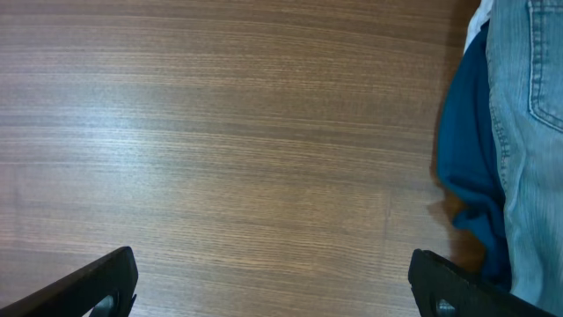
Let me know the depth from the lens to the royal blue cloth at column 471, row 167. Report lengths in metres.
0.293 metres
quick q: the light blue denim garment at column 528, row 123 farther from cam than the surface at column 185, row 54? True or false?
false
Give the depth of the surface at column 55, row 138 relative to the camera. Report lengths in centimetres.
34.2 centimetres
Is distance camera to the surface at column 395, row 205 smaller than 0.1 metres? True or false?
false
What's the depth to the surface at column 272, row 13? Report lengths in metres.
0.325 metres
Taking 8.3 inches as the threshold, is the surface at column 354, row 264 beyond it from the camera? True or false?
true
